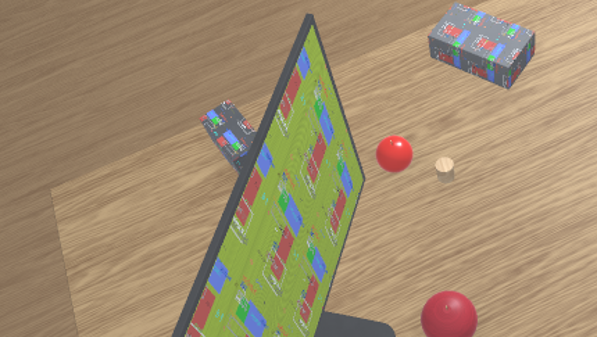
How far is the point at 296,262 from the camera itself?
0.907m

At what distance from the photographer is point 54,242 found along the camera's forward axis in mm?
2172

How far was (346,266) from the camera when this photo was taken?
3.951 feet

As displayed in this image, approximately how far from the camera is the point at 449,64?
1.378 m

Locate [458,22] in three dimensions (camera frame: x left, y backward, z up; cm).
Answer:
(-29.6, -134.9, 26.9)

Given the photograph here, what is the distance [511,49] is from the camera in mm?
1286

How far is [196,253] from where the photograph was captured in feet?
4.233

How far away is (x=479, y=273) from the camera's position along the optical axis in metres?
1.139

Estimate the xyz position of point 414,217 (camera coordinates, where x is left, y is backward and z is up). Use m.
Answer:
(-0.192, -1.223, -0.081)

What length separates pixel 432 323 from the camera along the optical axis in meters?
1.045

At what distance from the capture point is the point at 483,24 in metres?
1.333

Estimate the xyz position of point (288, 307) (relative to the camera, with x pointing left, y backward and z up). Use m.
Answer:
(0.012, -0.902, -0.167)
